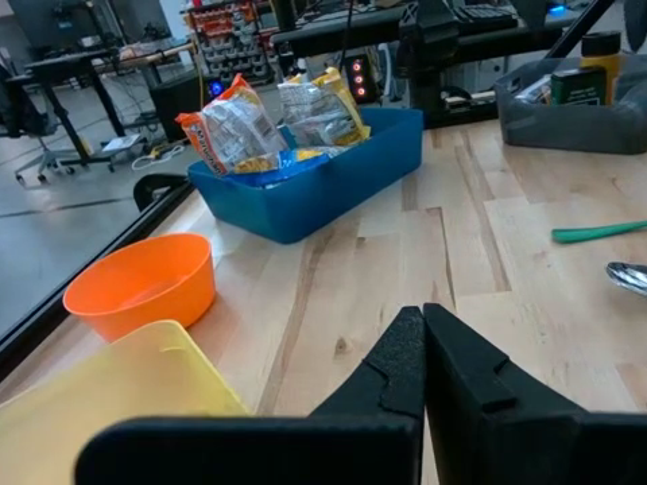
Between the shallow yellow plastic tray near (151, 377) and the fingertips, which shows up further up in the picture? The fingertips
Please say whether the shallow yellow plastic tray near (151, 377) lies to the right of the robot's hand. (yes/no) No
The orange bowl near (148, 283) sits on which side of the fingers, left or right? left
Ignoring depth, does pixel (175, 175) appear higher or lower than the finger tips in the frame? Higher
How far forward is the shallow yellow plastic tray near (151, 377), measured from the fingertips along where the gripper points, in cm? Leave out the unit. 12.1
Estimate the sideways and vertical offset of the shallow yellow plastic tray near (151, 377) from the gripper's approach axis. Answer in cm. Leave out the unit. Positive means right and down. -14.7, 10.8
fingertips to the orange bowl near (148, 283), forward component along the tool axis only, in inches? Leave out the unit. 11.0
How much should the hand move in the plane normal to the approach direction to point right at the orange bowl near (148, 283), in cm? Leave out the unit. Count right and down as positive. -23.0, 11.9
